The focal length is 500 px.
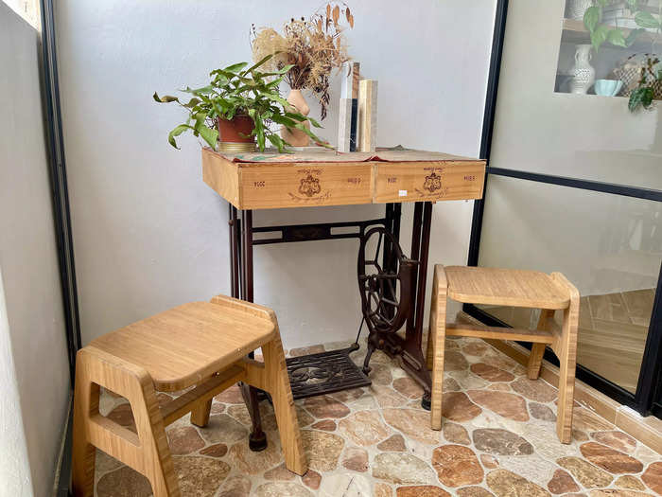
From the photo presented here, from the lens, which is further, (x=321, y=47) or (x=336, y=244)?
(x=336, y=244)

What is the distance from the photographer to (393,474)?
1.62 m

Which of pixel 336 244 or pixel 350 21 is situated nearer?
pixel 350 21

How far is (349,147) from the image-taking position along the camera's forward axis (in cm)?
191

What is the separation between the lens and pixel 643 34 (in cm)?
182

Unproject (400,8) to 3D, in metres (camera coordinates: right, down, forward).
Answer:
(0.32, -1.09, 2.28)

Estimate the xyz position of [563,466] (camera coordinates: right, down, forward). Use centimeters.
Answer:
(79, 74, 168)

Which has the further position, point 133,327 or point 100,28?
point 100,28

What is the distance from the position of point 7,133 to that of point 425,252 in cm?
145

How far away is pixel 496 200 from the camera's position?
102 inches

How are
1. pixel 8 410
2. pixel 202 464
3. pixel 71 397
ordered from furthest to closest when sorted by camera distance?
pixel 71 397 → pixel 202 464 → pixel 8 410

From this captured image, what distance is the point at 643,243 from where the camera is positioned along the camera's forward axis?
1.86 meters

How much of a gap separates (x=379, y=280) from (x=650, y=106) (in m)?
1.20

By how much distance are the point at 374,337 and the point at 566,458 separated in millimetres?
876

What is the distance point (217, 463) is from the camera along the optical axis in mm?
1651

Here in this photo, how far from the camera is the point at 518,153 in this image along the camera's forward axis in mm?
2438

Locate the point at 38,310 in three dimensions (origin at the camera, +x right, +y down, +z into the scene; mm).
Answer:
(-847, 178, 1439)

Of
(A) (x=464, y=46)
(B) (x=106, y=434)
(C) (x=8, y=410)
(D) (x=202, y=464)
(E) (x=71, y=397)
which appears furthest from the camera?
(A) (x=464, y=46)

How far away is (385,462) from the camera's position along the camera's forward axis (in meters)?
1.67

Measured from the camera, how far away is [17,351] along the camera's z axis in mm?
1150

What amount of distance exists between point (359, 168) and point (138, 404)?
0.94 metres

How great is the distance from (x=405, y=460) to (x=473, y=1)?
6.85 ft

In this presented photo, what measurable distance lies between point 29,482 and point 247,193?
890 millimetres
